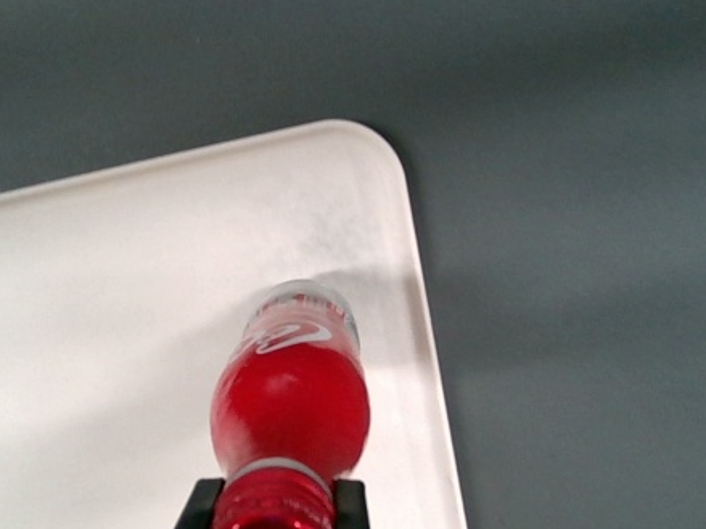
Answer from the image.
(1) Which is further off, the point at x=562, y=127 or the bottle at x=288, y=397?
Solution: the point at x=562, y=127
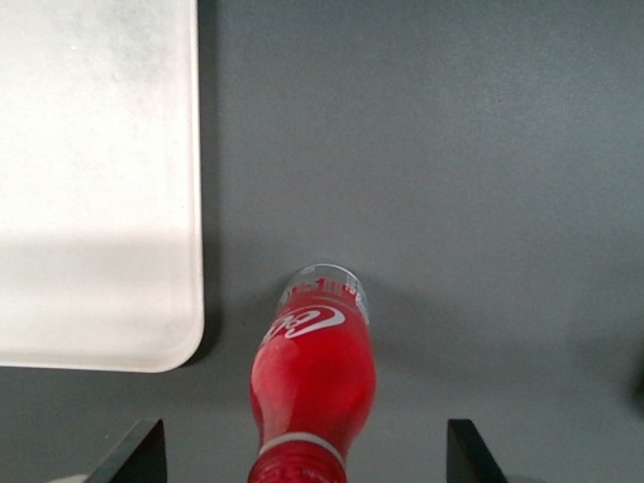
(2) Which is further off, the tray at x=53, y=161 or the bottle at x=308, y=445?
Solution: the tray
